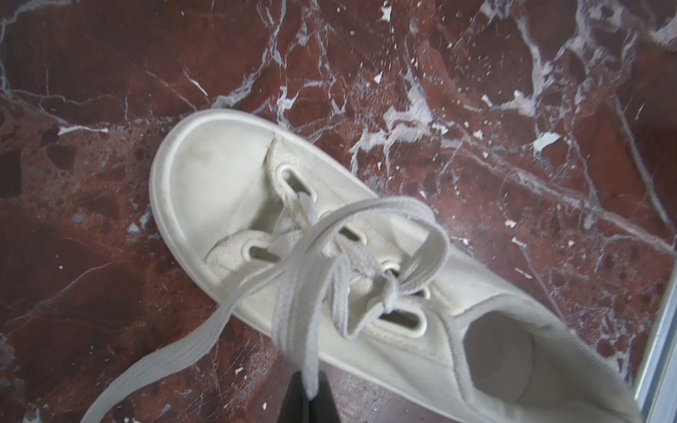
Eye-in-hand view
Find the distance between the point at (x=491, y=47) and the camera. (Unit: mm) It's 254 millimeters away.
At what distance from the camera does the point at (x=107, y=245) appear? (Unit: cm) 16.0 centimeters from the camera.
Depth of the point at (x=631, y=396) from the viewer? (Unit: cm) That's 13.1 centimeters.
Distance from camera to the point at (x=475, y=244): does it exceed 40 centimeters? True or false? False.
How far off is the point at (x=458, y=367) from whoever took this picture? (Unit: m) Close to 0.116 meters.
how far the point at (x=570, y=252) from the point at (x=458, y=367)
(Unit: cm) Best guess: 19.0 centimeters.
